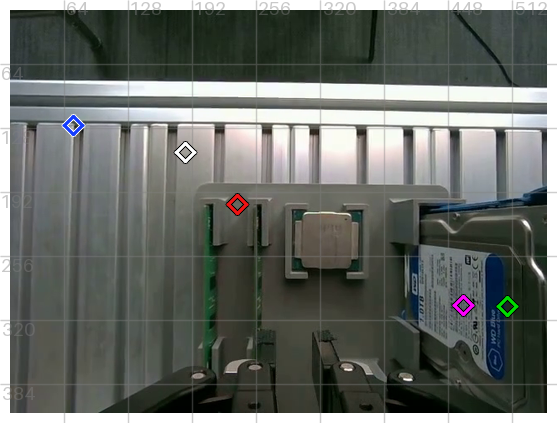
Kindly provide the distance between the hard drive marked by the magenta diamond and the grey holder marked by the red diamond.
about 171 mm
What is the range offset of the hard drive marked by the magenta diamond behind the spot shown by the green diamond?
about 34 mm
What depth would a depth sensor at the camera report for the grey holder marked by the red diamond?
about 269 mm
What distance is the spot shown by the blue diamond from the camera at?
about 277 mm
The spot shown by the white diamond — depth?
about 276 mm
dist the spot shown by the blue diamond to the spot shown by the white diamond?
about 99 mm
